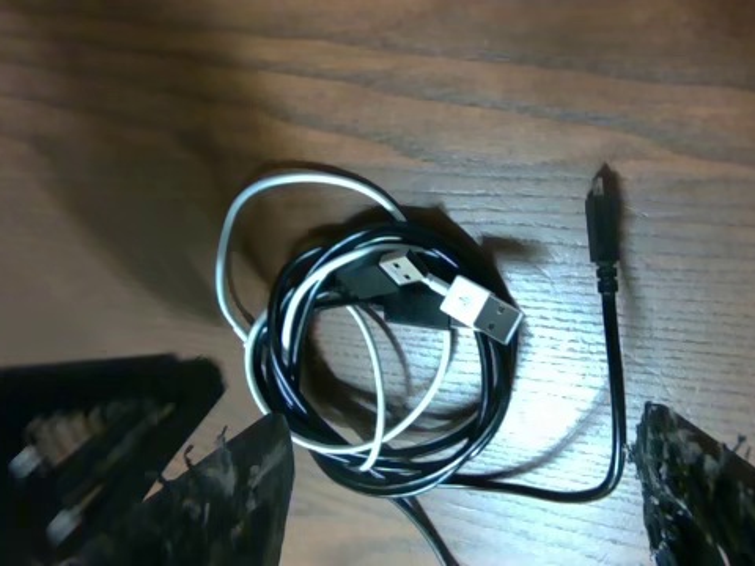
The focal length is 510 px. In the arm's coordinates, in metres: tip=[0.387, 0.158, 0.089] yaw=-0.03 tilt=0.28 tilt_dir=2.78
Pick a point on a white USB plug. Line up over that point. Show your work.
White USB plug: pixel (471, 304)
Where the gripper would land: (528, 290)
Offset right in the image ~ -0.017 m
Offset up in the image ~ 0.000 m
Image right, in the arm's axes = (cos(yaw), sin(yaw)) = (cos(-0.03), sin(-0.03)) = (1.000, -0.030)
Image up, in the arm's axes = (-sin(yaw), cos(yaw)) = (0.030, 1.000)
Move = offset right * image right + offset up * image up = -0.017 * (1.000, -0.030) + 0.000 * (0.030, 1.000) = (-0.017, 0.001) m
Goal = tip + move = (0.387, 0.158) + (-0.017, 0.001) = (0.370, 0.159) m
Length of the move = sqrt((-0.017)**2 + 0.001**2) = 0.017 m
Lined up to begin with (within 0.02 m)? 0.017 < 0.02, so yes
